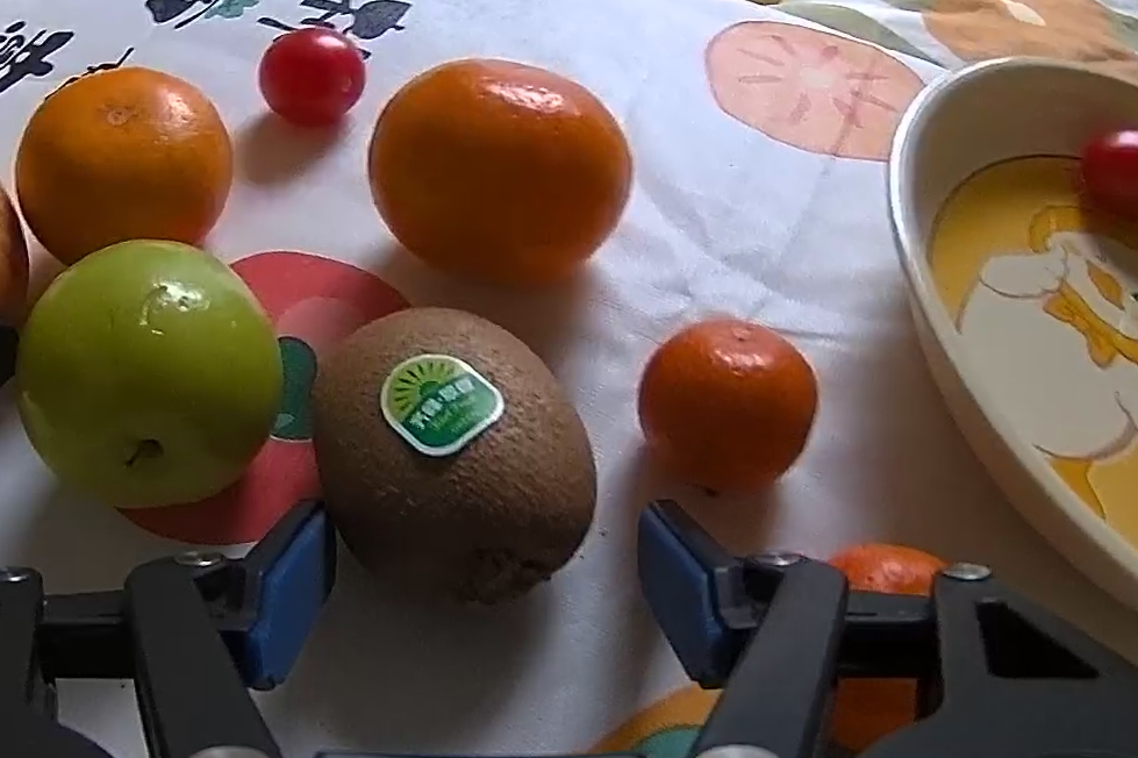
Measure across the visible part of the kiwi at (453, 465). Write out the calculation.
True size ≈ 5.5 cm
Edge pixels: (381, 320), (518, 594)
Size in pixels = √((518 - 381)² + (594 - 320)²) = 306 px
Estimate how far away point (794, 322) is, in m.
0.203
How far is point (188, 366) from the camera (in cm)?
15.1
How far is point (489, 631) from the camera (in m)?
0.157
